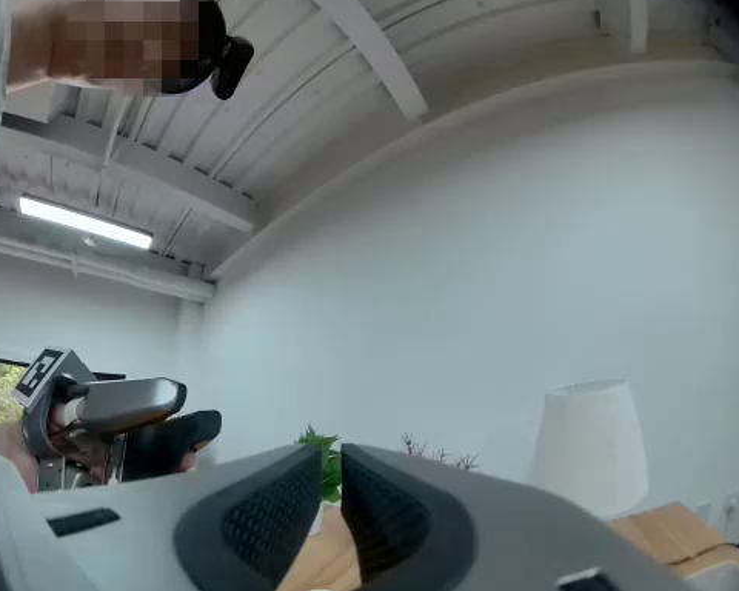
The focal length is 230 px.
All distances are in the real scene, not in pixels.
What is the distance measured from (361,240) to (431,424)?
1.152 metres

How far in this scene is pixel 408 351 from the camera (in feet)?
3.872

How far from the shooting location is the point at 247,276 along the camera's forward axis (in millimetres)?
2204

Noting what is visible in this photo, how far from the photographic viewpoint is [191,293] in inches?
96.83

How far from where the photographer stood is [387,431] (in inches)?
43.34

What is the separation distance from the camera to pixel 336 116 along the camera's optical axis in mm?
1545

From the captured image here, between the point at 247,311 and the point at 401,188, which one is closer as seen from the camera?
the point at 401,188

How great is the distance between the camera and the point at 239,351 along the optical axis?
1968mm

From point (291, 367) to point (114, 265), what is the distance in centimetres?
238.1

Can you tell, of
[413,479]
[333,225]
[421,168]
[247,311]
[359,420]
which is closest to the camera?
[413,479]

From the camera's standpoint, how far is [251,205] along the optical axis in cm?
207.3

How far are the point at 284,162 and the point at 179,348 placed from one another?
2.703 meters

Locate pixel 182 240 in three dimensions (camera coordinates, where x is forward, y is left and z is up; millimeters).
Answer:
(2322, 2279, 767)

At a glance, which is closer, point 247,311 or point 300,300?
point 300,300

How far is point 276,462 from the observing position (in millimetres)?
71

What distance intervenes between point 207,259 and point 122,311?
1367 millimetres

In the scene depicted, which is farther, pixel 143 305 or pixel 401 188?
pixel 143 305

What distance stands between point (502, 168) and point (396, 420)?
1443 mm

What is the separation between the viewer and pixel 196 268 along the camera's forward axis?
9.083 feet

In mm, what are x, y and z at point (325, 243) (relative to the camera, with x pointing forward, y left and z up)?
(1691, 315, 385)

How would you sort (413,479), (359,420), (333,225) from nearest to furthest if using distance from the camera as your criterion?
(413,479), (359,420), (333,225)

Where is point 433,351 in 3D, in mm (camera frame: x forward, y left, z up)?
(1118, -317, -268)

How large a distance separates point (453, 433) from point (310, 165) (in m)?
2.154
